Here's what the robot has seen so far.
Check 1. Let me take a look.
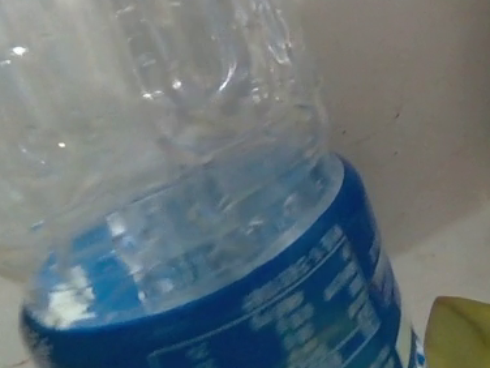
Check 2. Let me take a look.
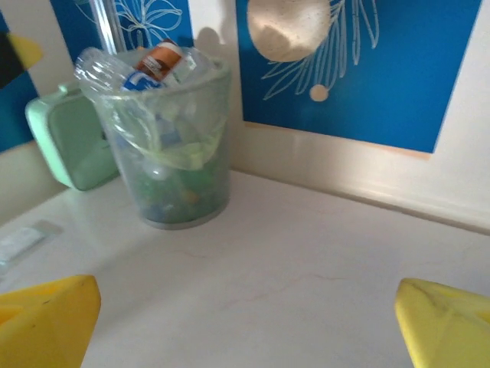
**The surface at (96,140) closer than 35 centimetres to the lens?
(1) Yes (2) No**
2

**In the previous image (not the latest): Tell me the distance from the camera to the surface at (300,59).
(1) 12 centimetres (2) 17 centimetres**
1

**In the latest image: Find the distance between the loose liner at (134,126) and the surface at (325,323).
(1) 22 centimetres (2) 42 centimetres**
2

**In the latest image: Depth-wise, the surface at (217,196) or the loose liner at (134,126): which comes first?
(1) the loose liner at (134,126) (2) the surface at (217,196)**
1

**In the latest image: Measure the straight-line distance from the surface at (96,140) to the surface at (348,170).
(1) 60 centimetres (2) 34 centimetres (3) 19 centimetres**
1

